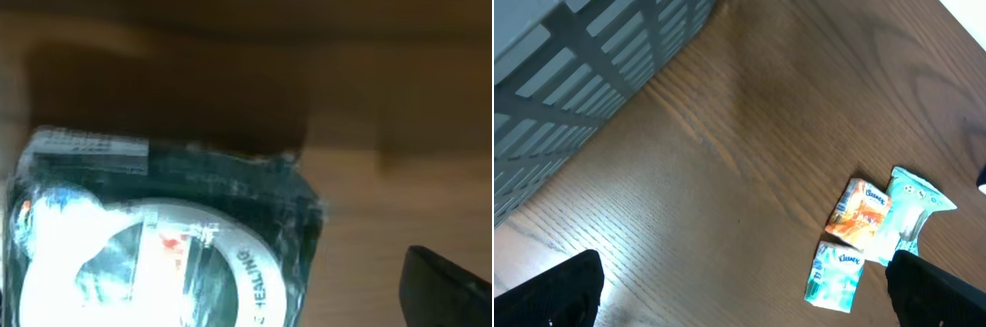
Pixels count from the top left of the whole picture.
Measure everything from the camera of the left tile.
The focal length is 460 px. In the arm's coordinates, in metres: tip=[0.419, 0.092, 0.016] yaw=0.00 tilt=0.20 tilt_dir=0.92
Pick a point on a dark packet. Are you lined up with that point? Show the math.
Dark packet: at (164, 247)
Where the gripper would land: (188, 298)
Offset right in the image ≈ -0.005 m
Offset up in the image ≈ 0.018 m
Image right, in the arm's axes = (cos(yaw), sin(yaw)) = (cos(0.00), sin(0.00)) = (1.000, 0.000)
Image up, in the arm's axes = (-sin(yaw), cos(yaw)) = (0.000, 1.000)
Move = offset right * image right + offset up * image up = -0.005 * (1.000, 0.000) + 0.018 * (0.000, 1.000) = (-0.005, 0.018) m
New position = tip + move = (0.419, 0.092) + (-0.005, 0.018) = (0.414, 0.110) m
Length of the move = sqrt((-0.005)^2 + 0.018^2) = 0.019 m
Lined up (within 0.02 m)? 0.019 < 0.02, so yes
